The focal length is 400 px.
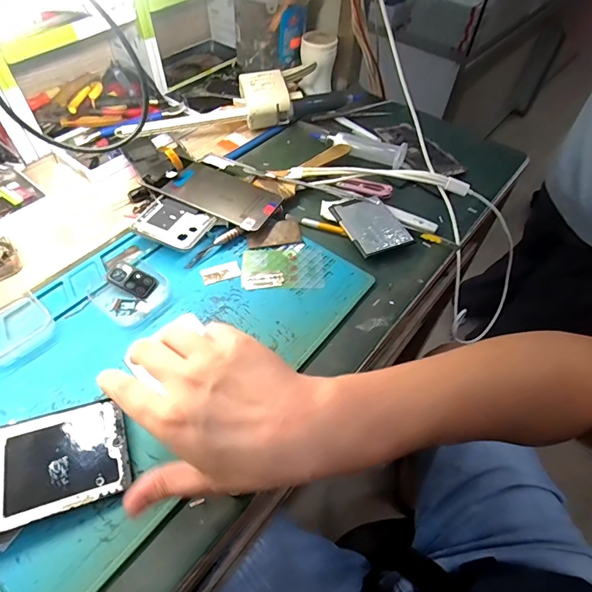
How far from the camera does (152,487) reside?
0.830 feet

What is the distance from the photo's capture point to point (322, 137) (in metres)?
0.565

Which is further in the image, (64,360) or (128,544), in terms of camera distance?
(64,360)

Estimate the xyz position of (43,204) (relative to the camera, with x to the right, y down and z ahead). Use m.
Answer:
(-0.302, -0.110, 0.482)

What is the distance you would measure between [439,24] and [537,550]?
4.078ft

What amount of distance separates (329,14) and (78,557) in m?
0.743

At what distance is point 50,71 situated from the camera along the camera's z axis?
23.01 inches

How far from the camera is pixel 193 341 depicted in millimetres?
264

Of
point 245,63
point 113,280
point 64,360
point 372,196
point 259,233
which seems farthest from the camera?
point 245,63

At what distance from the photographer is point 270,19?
0.581 m

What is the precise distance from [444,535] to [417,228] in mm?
384

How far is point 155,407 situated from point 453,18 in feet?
4.212

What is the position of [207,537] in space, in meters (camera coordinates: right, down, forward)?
(-0.062, 0.170, 0.283)

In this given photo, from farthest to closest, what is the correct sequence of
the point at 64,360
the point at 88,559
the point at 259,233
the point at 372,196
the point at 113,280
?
the point at 372,196, the point at 259,233, the point at 113,280, the point at 64,360, the point at 88,559

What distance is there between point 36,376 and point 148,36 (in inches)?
19.03

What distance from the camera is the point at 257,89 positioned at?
1.797 ft

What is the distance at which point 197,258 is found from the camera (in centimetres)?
43.4

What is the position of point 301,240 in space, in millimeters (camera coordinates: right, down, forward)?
(6, -63, 454)

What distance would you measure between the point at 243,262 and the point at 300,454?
25.2cm

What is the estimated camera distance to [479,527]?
0.478 m

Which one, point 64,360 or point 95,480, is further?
point 64,360

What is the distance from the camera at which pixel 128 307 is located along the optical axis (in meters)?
0.388

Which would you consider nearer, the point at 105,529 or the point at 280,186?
the point at 105,529
